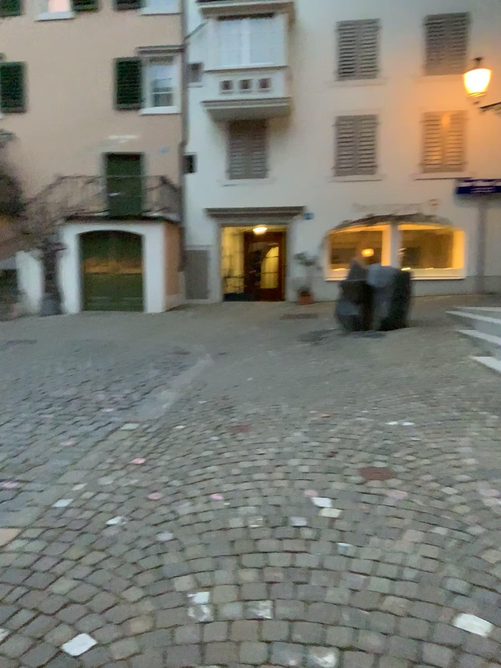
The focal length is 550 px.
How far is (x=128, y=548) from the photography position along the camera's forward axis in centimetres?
243

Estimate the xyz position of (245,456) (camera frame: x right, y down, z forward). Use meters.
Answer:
(-0.03, 0.83, 3.52)

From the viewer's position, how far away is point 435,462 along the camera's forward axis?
330 cm

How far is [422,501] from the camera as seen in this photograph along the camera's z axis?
280 centimetres

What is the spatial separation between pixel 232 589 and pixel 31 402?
339cm

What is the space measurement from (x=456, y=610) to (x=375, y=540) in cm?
51

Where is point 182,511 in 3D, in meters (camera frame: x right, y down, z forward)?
(-0.33, 0.92, 2.76)

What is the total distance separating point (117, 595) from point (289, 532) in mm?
810

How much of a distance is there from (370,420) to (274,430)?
749mm

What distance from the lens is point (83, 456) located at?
360cm

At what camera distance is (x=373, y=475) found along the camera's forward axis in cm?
315

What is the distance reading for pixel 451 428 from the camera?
3896 millimetres

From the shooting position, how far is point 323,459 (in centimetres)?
342

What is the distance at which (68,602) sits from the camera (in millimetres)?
2064

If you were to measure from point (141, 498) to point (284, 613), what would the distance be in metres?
1.19

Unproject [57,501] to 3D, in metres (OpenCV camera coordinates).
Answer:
(-1.02, 0.92, 2.93)

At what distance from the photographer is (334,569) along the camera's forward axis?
2230 millimetres
